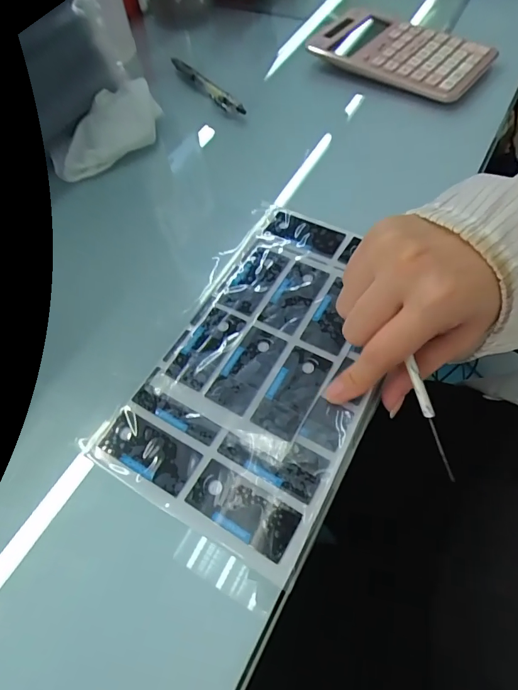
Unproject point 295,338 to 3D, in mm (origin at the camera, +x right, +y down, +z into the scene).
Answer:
(24, -4, 273)

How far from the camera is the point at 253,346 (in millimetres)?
271

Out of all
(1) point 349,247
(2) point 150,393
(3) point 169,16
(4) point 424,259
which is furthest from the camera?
(3) point 169,16

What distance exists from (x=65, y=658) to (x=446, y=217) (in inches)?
32.97

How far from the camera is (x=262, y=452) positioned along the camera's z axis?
0.235m

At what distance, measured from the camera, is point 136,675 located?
668 mm

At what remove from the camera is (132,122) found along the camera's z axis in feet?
1.303

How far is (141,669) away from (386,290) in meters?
0.781

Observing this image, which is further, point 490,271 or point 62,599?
point 62,599

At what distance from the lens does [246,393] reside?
25.3 cm

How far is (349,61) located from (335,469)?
42.2cm

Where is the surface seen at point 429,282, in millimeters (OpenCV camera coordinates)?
(80, -30, 193)

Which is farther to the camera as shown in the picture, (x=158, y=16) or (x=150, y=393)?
(x=158, y=16)

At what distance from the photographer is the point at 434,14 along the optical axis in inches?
23.80

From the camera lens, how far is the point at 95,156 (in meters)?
0.384

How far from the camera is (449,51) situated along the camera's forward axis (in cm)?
41.9

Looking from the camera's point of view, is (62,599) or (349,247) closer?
(349,247)

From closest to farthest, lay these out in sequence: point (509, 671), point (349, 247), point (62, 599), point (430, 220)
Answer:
point (430, 220), point (349, 247), point (509, 671), point (62, 599)

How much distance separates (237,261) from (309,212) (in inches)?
17.43

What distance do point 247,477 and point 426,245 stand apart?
6.10 inches

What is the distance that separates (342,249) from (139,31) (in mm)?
508

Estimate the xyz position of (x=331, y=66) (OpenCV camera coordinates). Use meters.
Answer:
(0.079, -0.302, 0.444)

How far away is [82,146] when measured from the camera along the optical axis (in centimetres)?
38.5
